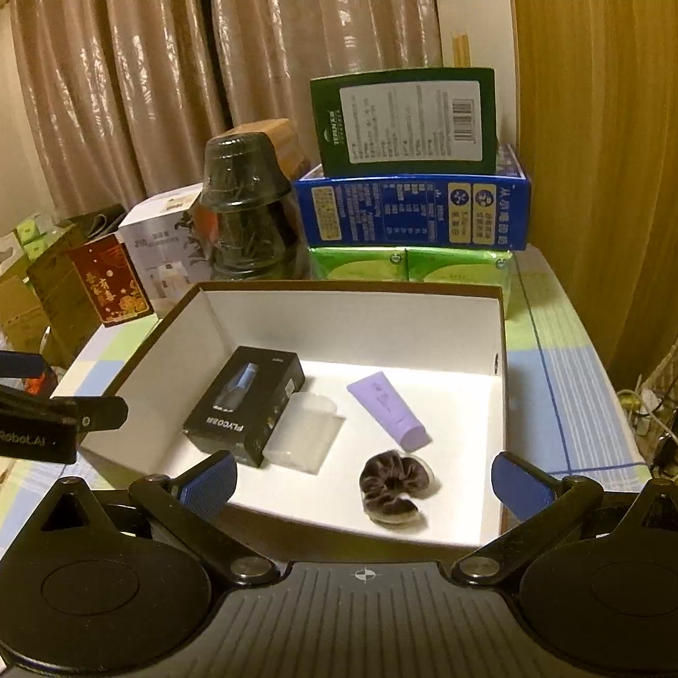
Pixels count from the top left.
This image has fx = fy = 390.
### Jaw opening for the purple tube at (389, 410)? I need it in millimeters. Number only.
33

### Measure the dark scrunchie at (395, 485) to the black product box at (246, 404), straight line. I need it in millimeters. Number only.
166

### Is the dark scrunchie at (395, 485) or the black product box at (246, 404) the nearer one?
dark scrunchie

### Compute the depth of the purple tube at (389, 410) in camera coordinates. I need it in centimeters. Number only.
37.3

